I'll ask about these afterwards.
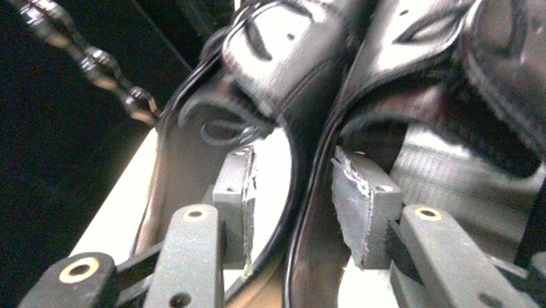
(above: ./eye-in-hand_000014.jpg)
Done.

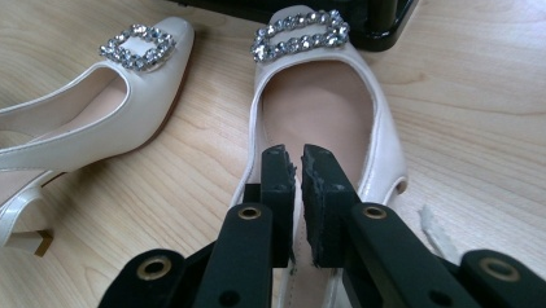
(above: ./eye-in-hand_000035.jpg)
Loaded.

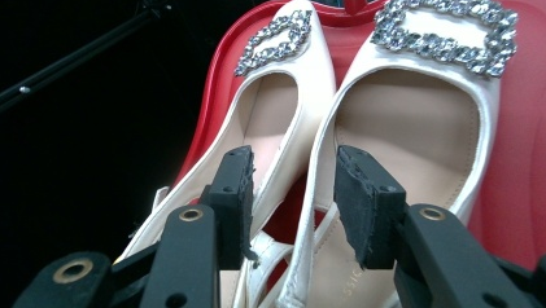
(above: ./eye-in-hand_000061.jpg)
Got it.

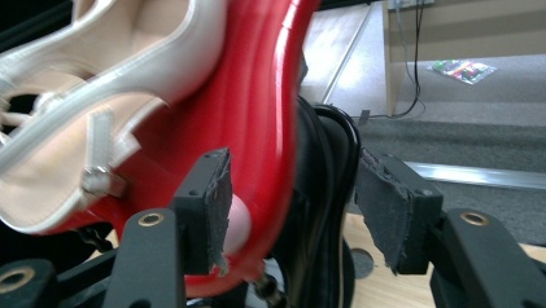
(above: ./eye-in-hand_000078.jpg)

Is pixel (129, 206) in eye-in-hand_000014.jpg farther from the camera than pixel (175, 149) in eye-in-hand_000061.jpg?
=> no
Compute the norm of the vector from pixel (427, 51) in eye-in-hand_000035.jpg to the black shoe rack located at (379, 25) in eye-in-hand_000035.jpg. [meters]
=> 0.036
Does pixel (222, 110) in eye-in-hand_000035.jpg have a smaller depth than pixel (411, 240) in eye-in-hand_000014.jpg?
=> no
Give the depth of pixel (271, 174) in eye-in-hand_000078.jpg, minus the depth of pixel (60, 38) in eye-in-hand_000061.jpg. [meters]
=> -0.775
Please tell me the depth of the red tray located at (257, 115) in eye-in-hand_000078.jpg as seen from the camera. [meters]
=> 0.173
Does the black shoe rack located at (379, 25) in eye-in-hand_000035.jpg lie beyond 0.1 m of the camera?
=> yes
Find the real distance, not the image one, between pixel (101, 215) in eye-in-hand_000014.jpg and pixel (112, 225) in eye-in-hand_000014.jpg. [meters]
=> 0.038
